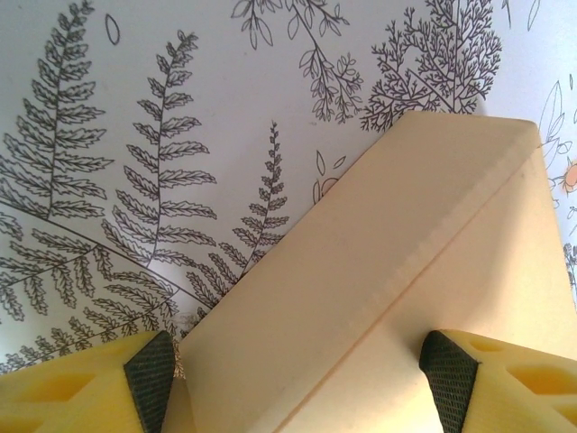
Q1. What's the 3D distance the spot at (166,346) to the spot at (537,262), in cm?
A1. Approximately 11 centimeters

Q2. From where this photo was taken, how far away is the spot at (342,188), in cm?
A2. Approximately 10 centimeters

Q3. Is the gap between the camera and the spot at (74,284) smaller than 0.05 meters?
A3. No

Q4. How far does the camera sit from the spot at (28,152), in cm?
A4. Approximately 7 centimeters

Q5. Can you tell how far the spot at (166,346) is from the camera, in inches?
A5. Approximately 4 inches

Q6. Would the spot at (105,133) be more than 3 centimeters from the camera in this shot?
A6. Yes

